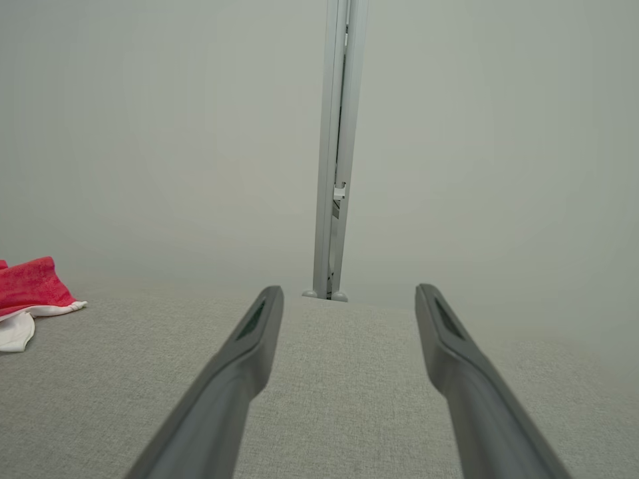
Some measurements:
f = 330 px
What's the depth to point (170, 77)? Approximately 671 mm
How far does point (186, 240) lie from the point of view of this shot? Approximately 778 mm
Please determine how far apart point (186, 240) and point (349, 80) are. Approximately 502 mm
